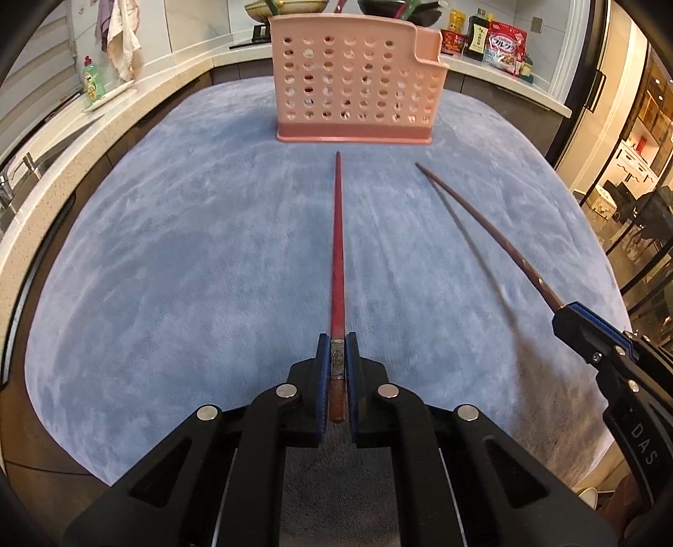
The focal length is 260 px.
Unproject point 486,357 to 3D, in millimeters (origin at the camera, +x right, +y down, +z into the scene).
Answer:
(98, 55, 145)

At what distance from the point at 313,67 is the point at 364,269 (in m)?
0.222

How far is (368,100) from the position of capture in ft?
0.790

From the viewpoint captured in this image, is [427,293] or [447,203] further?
[447,203]

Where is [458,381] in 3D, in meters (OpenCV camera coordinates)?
(0.074, 0.066, 0.136)

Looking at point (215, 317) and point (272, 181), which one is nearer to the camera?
point (215, 317)

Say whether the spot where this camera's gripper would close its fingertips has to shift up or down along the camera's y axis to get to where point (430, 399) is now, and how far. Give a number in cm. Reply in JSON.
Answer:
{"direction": "down", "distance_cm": 3.8}

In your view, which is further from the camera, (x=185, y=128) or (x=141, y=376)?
(x=185, y=128)

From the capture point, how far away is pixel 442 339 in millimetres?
151

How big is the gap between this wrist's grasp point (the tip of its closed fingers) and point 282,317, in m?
0.040

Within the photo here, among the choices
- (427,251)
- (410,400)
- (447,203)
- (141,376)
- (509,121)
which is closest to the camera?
(410,400)

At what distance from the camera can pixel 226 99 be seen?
329 mm

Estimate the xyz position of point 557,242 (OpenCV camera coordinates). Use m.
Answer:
(0.240, -0.033, 0.205)

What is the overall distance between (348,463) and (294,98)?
321mm

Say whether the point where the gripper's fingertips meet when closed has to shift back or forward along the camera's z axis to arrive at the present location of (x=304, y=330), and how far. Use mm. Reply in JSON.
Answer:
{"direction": "forward", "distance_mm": 19}

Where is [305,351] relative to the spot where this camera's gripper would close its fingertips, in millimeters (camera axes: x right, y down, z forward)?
(-18, 10, 13)

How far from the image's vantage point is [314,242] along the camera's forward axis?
183 mm

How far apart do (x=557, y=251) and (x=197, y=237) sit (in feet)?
1.114

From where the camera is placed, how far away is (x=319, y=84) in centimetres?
22.9

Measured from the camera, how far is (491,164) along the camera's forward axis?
0.862ft

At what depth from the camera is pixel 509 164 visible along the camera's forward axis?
0.271 meters

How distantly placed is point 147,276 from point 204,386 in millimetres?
98

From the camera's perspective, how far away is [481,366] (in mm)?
141

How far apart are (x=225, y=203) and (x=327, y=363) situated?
0.165m

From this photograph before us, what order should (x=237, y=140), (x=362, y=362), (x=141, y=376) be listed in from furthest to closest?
(x=237, y=140) → (x=141, y=376) → (x=362, y=362)

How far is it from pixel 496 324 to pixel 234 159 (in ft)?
0.904

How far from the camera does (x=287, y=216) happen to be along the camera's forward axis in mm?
194
